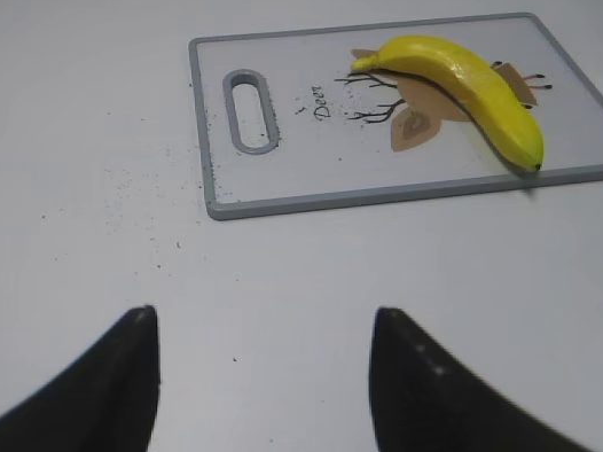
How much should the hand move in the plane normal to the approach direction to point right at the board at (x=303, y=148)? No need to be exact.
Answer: It's 4 centimetres to the right and 5 centimetres down.
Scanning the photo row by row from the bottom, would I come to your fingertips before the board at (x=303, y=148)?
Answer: Yes.
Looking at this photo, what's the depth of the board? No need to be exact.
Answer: I'd estimate 47 centimetres.
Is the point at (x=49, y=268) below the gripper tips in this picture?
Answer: No.
